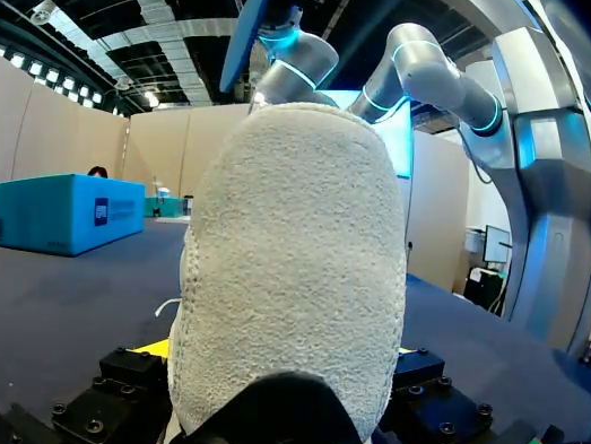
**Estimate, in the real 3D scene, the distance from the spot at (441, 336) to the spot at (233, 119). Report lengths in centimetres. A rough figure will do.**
243

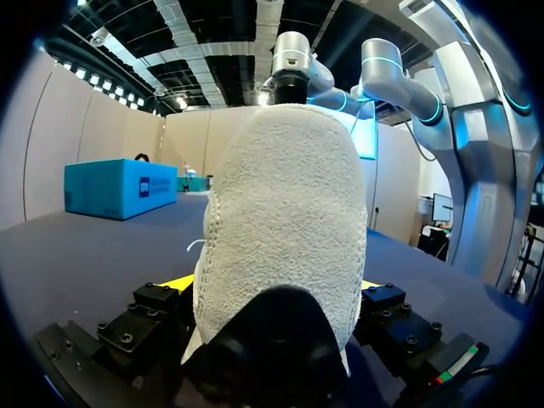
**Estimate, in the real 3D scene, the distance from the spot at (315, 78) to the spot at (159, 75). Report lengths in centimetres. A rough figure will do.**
555

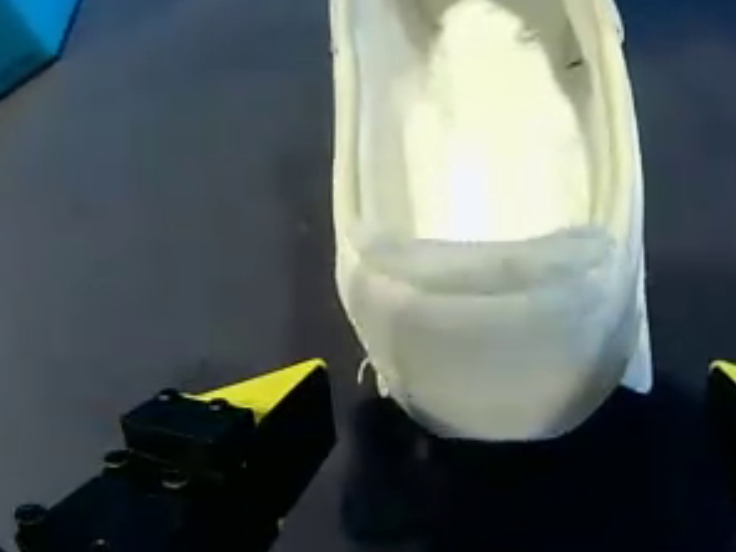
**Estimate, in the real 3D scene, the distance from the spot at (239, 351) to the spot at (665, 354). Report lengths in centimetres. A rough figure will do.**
16

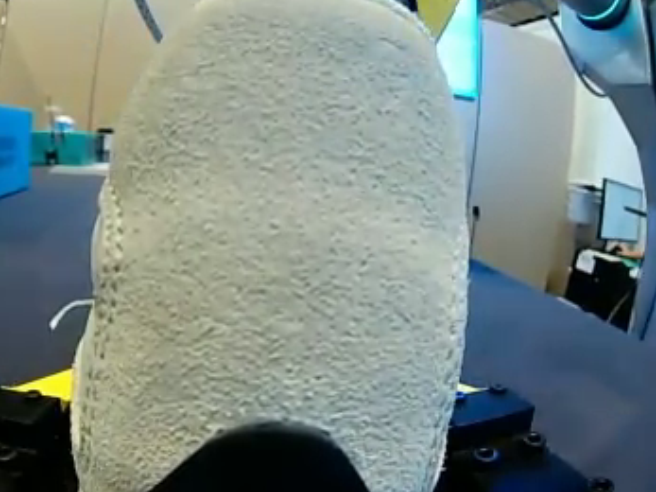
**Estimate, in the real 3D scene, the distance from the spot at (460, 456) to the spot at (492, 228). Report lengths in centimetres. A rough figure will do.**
264

